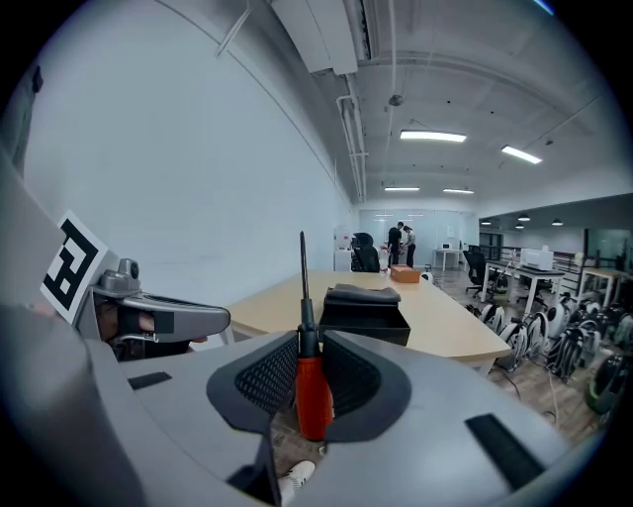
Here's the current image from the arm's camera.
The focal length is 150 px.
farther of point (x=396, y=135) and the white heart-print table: white heart-print table not found
pixel of the screwdriver: (x=314, y=392)
